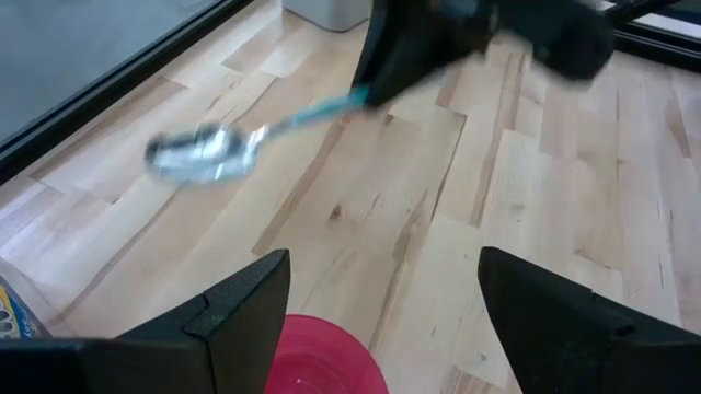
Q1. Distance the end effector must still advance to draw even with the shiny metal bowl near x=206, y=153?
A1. 0.09 metres

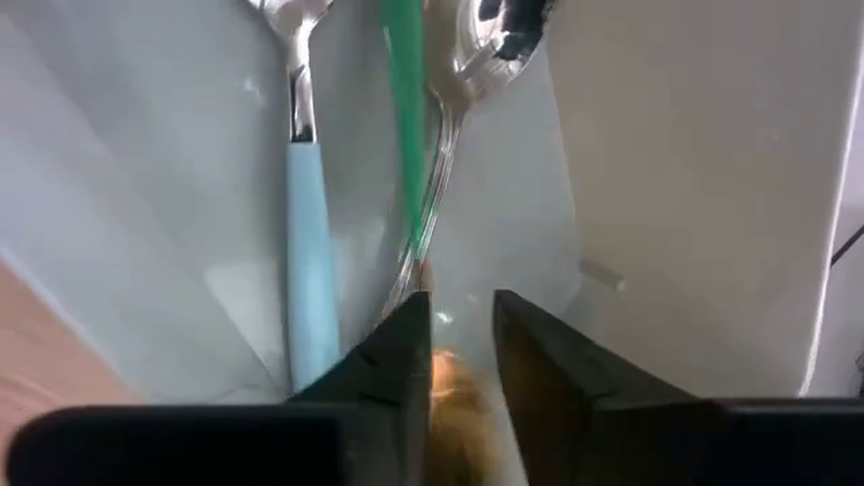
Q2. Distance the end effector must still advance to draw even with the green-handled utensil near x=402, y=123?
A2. 0.04 metres

